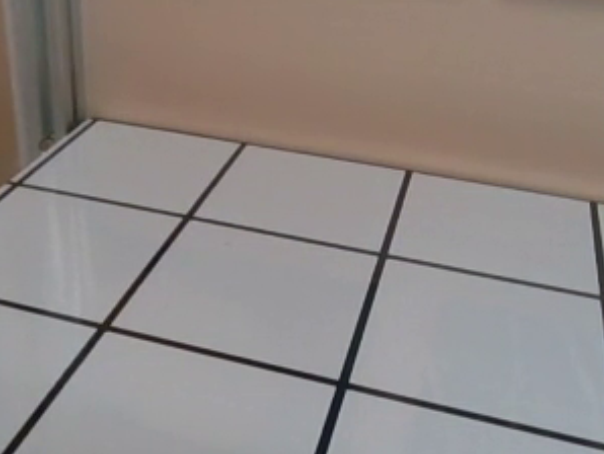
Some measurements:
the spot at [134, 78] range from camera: 0.529 meters
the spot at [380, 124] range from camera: 0.506 meters
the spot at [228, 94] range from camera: 0.520 meters
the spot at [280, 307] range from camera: 0.350 meters
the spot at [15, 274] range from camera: 0.355 meters
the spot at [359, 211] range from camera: 0.431 meters
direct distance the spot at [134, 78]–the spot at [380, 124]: 0.164 meters
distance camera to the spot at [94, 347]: 0.314 meters
